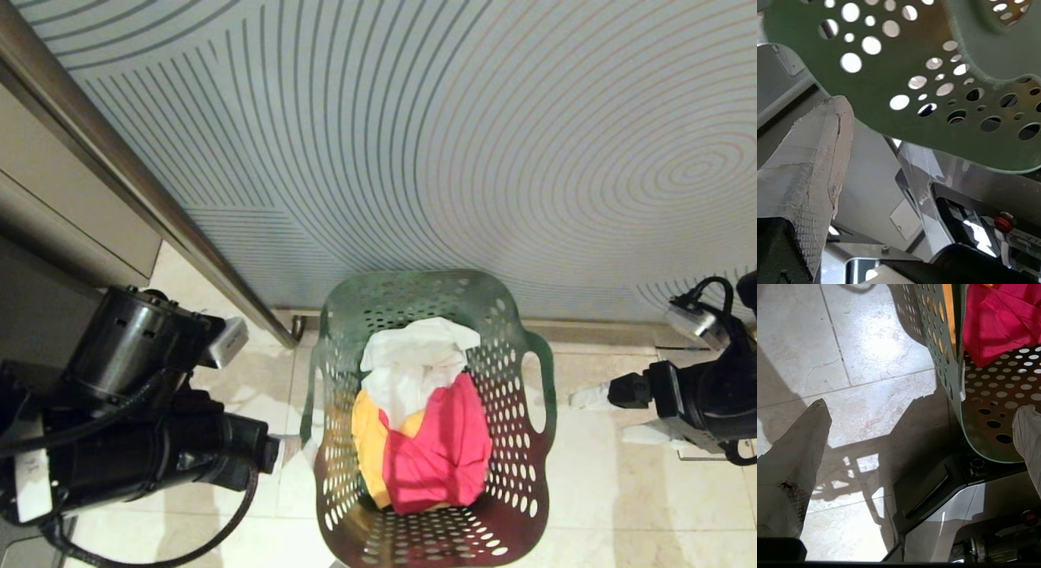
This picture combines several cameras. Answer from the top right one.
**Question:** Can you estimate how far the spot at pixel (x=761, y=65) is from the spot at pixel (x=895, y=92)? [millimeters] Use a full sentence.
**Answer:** The spot at pixel (x=895, y=92) and the spot at pixel (x=761, y=65) sit about 685 mm from each other.

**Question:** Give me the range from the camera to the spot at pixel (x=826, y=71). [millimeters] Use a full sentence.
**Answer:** From the viewpoint of this photo, the spot at pixel (x=826, y=71) is 422 mm away.

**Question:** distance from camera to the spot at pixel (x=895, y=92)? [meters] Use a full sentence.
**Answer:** The camera sees the spot at pixel (x=895, y=92) at a depth of 0.427 m.

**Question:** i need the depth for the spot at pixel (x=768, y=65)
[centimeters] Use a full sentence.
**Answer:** Measured from the camera, the spot at pixel (x=768, y=65) is 103.2 cm away.

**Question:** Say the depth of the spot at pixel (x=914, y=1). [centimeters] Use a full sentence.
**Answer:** From the lens, the spot at pixel (x=914, y=1) is about 43.9 cm away.

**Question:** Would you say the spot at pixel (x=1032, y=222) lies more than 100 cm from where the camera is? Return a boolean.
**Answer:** False

